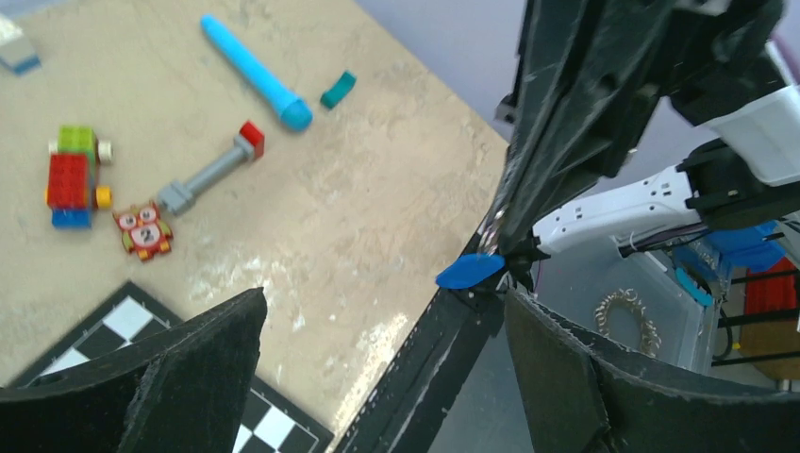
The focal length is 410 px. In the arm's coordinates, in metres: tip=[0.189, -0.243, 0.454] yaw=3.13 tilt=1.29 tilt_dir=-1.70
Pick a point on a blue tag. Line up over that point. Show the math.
Blue tag: at (474, 268)
Spot straight below the gripper: (267, 378)
Gap right in the picture ≈ 0.053 m
Gap up in the picture ≈ 0.025 m
Picture right, in the arm's axes = (cos(yaw), sin(yaw)) = (cos(3.13), sin(3.13)) = (-1.000, 0.012)
Picture up, in the arm's axes = (-sin(yaw), cos(yaw)) = (-0.012, -1.000)
Move = gap right × picture right + gap up × picture up = 0.053 × (-1.000, 0.012) + 0.025 × (-0.012, -1.000) = (-0.053, -0.024) m
New position = tip + move = (0.189, -0.243) + (-0.053, -0.024) = (0.136, -0.267) m
Length of the move = √((-0.053)² + (-0.024)²) = 0.058 m
Already lined up (within 0.02 m)? 0.058 ≥ 0.02, so no
